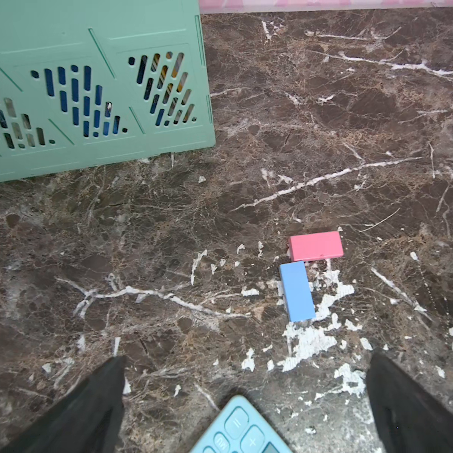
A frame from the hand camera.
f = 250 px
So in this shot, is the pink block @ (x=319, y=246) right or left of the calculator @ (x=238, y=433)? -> Right
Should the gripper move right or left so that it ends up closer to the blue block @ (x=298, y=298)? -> Right
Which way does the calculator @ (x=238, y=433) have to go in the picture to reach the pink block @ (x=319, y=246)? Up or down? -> Up
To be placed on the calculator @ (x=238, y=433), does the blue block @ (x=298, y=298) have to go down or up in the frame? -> Down
